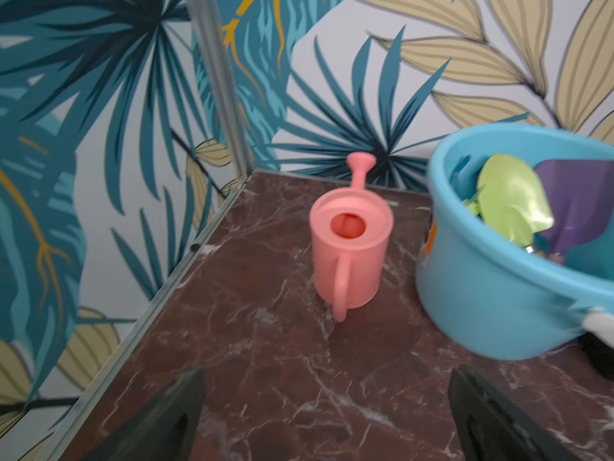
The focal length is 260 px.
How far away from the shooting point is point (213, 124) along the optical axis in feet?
1.676

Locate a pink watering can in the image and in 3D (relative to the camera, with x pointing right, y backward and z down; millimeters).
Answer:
(350,243), at (46, -265, 13)

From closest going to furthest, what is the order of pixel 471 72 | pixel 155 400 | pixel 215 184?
pixel 155 400, pixel 471 72, pixel 215 184

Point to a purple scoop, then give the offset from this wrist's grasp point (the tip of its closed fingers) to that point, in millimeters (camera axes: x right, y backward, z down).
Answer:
(580, 200), offset (295, -167, -81)

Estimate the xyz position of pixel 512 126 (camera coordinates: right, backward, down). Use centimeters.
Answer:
(23.8, -28.1, -11.3)

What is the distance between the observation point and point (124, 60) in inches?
12.97

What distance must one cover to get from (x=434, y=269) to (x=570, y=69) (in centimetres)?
35.0

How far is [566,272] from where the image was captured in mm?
151

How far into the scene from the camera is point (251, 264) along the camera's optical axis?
1.329ft

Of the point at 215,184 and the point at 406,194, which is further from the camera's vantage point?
the point at 215,184

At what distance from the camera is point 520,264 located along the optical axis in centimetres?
16.2

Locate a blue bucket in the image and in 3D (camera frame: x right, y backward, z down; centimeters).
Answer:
(497, 303), at (16.4, -21.0, 5.9)

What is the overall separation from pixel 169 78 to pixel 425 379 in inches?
20.09

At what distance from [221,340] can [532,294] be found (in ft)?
1.062

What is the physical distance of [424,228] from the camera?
431 millimetres

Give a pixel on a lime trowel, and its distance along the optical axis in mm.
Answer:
[512,204], 273 mm

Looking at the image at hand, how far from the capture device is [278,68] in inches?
17.89

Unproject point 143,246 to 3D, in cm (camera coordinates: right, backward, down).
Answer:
(-23.9, -40.1, 2.3)

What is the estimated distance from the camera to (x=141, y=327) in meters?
0.402

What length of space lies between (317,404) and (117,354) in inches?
11.53
